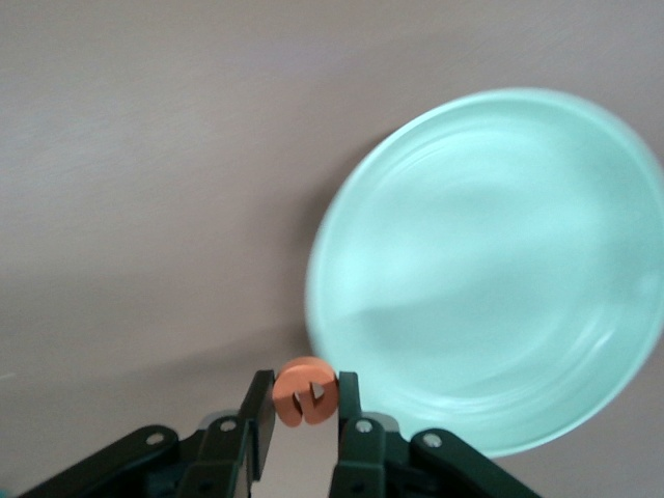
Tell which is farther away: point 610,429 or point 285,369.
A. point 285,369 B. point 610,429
B.
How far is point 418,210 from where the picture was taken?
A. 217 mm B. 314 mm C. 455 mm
A.
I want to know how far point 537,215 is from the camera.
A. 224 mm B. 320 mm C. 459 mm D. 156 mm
A.
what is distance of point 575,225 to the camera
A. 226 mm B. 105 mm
A.
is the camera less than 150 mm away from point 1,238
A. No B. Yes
A.
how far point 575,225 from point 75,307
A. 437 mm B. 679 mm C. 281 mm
C.
